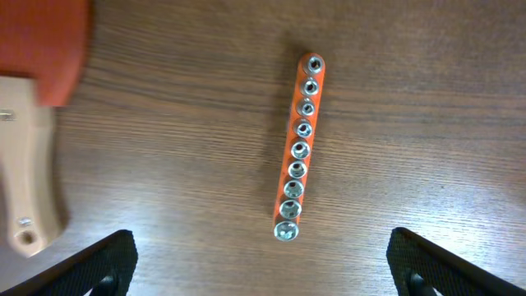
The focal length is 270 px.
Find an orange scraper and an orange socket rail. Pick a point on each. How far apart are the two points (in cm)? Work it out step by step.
Orange scraper: at (43, 24), depth ≈ 16.1 cm
Orange socket rail: at (302, 119), depth ≈ 16.2 cm
Difference across the image ≈ 16.8 cm
Depth difference = 16.2 − 16.1 = 0.1 cm
Straight-line distance = √(difference across the image² + depth difference²) = √(16.8² + 0.1²) = 16.8 cm
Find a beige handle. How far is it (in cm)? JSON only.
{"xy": [26, 118], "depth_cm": 16.7}
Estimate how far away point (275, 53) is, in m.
0.17
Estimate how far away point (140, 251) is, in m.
0.21
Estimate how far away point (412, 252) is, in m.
0.08
